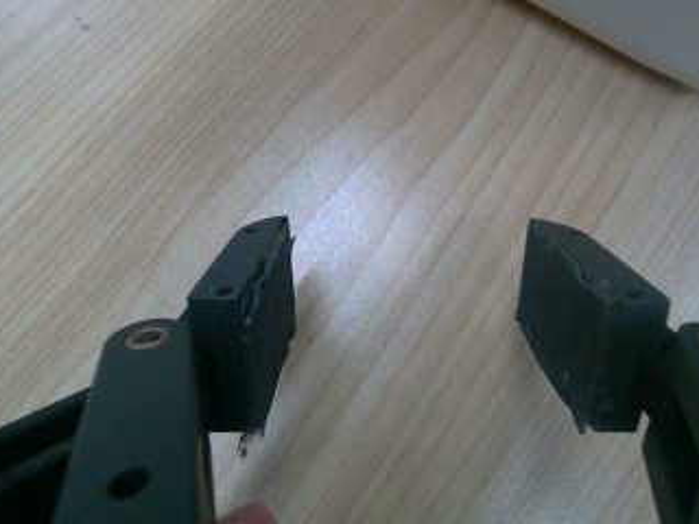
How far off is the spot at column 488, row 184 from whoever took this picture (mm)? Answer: 128mm
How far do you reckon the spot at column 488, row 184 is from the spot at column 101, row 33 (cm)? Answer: 12.4cm
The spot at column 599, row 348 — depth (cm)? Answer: 7.2cm
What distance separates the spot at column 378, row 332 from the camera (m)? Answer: 0.119m
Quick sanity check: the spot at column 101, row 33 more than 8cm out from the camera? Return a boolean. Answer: true
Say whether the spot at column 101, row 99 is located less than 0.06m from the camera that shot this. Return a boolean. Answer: false
